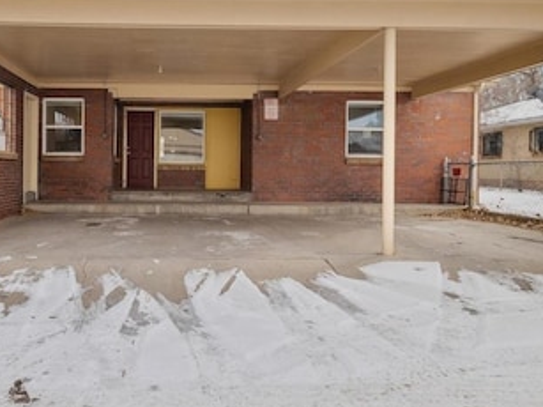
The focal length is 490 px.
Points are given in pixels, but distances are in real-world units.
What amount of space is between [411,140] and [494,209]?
2295 mm

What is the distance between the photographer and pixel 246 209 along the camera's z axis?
1057 centimetres

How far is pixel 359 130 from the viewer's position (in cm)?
1167

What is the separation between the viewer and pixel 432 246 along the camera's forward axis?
22.3ft

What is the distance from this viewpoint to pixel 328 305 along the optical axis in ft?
13.4

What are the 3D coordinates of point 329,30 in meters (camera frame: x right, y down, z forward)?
(0.73, -2.31, 6.67)

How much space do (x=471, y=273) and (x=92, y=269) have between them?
3.81 meters

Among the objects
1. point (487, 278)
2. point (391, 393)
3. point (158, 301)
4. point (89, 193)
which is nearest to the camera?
point (391, 393)

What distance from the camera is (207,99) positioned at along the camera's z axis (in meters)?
11.3

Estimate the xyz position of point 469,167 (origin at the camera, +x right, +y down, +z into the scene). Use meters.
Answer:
(4.18, -0.82, 11.63)

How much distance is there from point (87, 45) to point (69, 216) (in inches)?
138

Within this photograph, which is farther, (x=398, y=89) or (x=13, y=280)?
(x=398, y=89)

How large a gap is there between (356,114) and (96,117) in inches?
234

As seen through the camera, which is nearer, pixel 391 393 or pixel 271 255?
pixel 391 393

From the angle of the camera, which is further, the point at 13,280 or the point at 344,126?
the point at 344,126

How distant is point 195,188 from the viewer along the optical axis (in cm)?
1280

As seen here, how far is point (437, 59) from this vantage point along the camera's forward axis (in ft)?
29.9

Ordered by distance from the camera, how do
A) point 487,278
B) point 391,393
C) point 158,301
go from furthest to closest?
point 487,278 → point 158,301 → point 391,393

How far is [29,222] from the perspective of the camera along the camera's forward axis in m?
8.01

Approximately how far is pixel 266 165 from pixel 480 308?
24.0 ft

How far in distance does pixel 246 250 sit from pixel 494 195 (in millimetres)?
13205

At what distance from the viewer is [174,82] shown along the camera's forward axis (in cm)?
1069

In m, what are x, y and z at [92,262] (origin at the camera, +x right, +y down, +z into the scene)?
(-1.92, 0.64, 4.96)
